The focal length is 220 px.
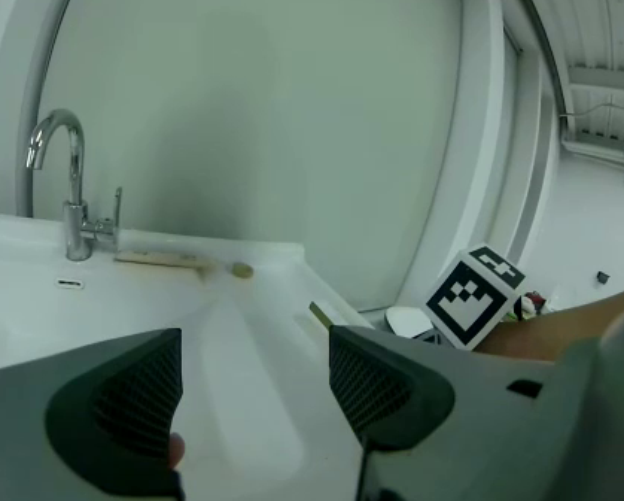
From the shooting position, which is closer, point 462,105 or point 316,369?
point 316,369

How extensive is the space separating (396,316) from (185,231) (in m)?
0.798

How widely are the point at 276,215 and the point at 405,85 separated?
0.713 m

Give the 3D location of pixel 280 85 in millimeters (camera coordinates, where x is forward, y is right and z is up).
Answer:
(512, -70, 448)

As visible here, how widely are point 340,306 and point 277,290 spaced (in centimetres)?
13.6

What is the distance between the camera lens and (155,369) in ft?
0.218

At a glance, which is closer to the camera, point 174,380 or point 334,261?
point 174,380

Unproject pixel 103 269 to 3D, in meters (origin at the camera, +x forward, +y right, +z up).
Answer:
(0.300, -0.368, -0.047)

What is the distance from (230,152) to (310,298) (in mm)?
417

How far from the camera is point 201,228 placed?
0.570 metres

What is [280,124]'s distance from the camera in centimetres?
56.0

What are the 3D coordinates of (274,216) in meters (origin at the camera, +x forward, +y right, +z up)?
(0.672, -0.112, 0.102)

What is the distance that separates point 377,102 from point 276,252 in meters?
0.627

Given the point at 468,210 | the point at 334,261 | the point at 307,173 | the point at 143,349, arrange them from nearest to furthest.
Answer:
the point at 143,349 < the point at 307,173 < the point at 334,261 < the point at 468,210

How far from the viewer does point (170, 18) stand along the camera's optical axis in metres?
0.296

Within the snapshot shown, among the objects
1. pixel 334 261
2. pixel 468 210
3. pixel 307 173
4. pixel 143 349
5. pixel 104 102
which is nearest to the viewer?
pixel 143 349

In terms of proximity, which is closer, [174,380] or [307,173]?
[174,380]

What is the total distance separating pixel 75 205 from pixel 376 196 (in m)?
0.899

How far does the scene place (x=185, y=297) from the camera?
0.371 m

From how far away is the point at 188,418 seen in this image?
226mm

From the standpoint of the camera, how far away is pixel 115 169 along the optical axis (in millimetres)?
391

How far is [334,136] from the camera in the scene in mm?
661

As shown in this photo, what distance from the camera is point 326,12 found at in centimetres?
47.0
